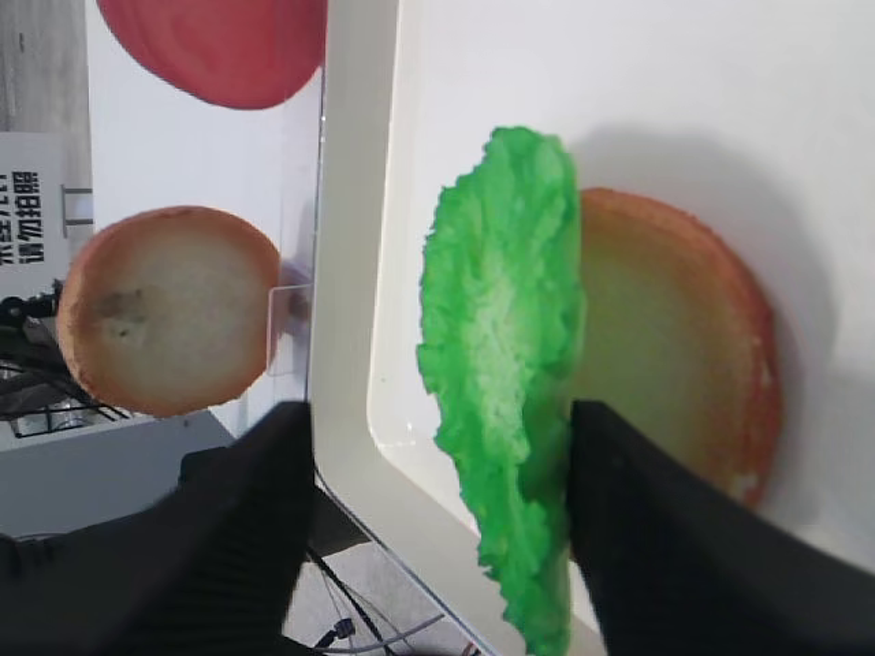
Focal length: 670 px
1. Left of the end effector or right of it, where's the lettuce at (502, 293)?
Right
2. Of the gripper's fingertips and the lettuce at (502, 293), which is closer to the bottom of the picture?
The gripper's fingertips
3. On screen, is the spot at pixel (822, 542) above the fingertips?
No
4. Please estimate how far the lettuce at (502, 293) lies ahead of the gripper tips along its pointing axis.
0.014 m
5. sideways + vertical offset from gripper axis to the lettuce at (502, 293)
0.012 m to the right and 0.024 m up
